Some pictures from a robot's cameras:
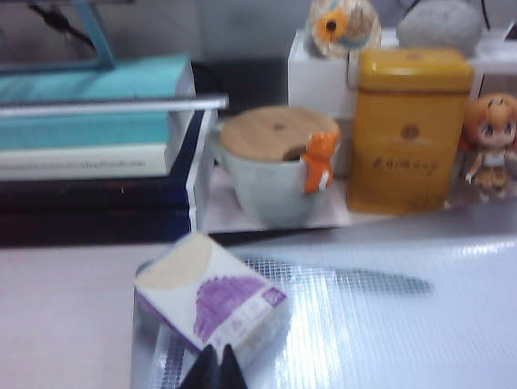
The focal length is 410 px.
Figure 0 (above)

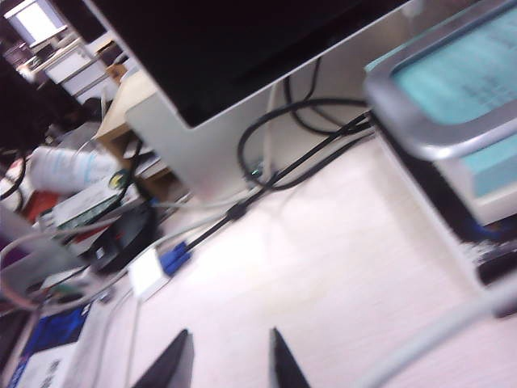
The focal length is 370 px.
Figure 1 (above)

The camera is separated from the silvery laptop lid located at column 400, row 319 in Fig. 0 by 241 mm.
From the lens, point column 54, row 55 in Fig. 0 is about 509 mm away.
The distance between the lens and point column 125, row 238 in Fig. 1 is 486 mm.
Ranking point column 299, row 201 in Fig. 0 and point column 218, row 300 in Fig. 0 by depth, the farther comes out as point column 299, row 201 in Fig. 0.
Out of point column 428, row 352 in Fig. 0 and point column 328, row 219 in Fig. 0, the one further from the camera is point column 328, row 219 in Fig. 0.
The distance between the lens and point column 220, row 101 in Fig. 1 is 232 mm.
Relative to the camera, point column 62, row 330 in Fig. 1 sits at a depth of 437 mm.
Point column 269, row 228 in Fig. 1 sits 412 mm from the camera.
